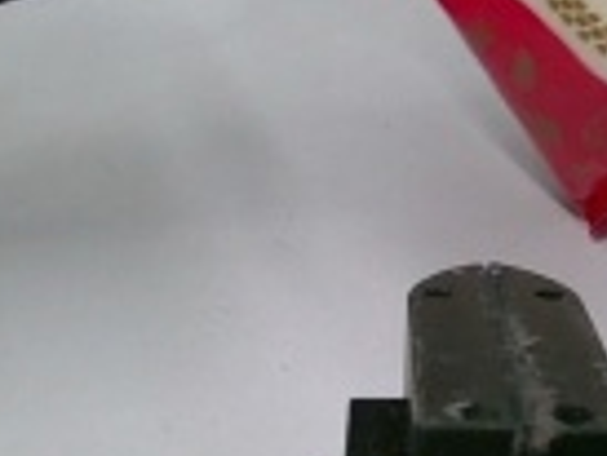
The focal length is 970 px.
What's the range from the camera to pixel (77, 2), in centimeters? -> approx. 44.8cm
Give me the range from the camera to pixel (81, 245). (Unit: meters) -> approx. 0.301m
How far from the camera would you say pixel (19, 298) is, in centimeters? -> approx. 28.8cm
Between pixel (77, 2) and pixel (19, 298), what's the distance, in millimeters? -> approx. 202mm
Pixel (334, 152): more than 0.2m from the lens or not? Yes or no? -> yes
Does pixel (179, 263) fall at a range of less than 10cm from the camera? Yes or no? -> no
